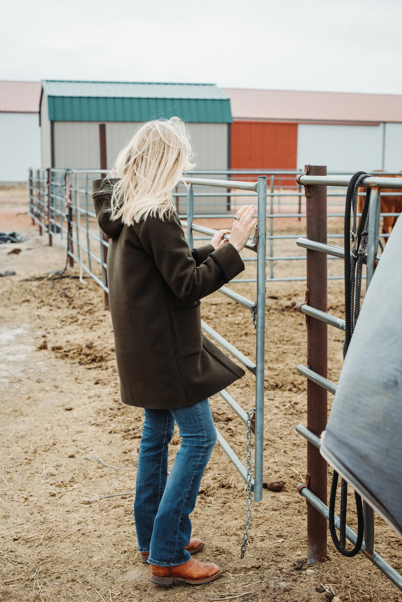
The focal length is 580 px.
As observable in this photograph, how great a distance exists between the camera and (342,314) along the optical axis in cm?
577

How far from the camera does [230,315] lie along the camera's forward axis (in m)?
5.71

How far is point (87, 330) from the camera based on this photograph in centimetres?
532

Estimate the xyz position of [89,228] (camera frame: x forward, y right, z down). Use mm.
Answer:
(13344, -2580, -1677)

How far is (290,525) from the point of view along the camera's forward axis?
2.33 m

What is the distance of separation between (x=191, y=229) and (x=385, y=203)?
7.43 m

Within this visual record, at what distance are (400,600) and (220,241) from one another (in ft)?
4.37

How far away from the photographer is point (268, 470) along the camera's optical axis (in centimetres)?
282

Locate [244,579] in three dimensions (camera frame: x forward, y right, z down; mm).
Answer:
(1967, 148, 948)

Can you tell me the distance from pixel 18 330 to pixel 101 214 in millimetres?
3888

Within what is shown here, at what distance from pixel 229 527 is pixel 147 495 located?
1.55ft

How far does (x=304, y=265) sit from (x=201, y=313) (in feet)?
10.1

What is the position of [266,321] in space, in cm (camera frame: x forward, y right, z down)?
(531, 60, 19)

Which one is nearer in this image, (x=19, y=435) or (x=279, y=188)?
(x=19, y=435)

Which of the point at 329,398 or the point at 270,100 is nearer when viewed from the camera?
the point at 329,398

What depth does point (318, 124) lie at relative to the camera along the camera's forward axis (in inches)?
1166

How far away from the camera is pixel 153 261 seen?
1.77 meters

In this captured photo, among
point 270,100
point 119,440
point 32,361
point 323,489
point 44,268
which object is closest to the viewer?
point 323,489

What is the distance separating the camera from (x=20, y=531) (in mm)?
2367

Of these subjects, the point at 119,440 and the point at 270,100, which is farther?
the point at 270,100

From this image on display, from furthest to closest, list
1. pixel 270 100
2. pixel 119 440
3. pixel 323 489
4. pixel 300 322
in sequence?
pixel 270 100 > pixel 300 322 > pixel 119 440 > pixel 323 489

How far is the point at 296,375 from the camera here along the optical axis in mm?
4098

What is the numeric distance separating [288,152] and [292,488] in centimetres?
2289
